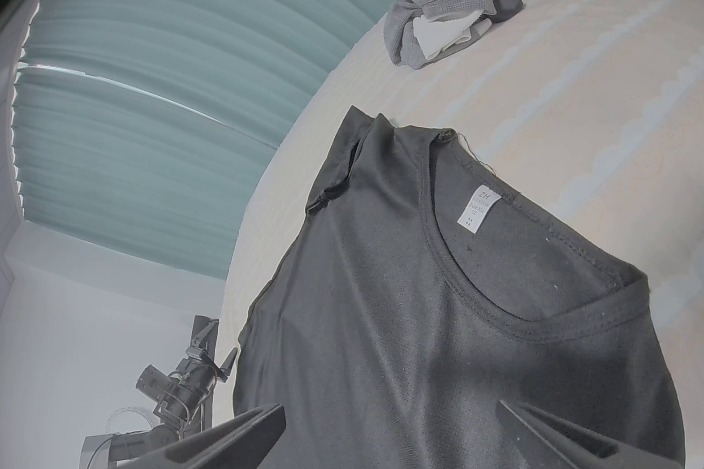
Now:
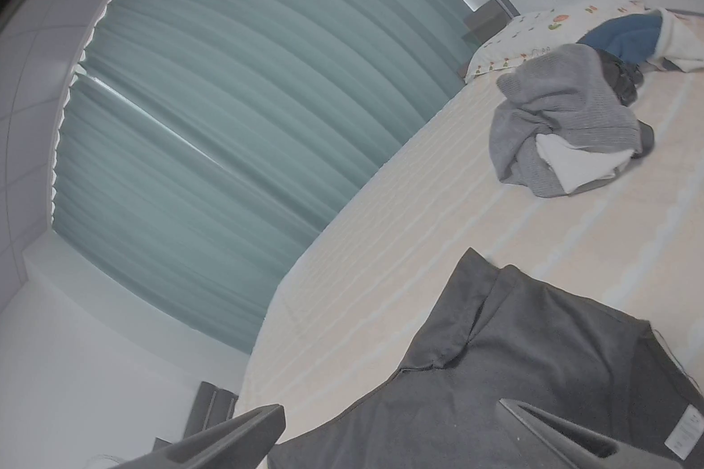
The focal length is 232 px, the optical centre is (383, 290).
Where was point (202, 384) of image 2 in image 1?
[196, 318]
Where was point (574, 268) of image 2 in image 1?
[417, 111]
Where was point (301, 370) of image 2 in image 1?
[259, 259]
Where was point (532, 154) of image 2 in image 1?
[408, 35]
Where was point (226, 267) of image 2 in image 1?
[196, 201]
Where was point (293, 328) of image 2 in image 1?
[256, 233]
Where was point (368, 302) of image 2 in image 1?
[300, 187]
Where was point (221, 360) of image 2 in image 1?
[209, 293]
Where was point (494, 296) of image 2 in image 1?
[356, 144]
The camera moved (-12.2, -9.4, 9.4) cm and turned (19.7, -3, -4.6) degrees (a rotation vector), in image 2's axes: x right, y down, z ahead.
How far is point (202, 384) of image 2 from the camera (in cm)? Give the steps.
Match in image 1: (196, 318)
Lens distortion: too large to triangulate
Estimated depth ≈ 173.6 cm
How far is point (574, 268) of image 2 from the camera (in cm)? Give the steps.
Match in image 1: (417, 111)
Lens distortion: too large to triangulate
Estimated depth ≈ 18.9 cm
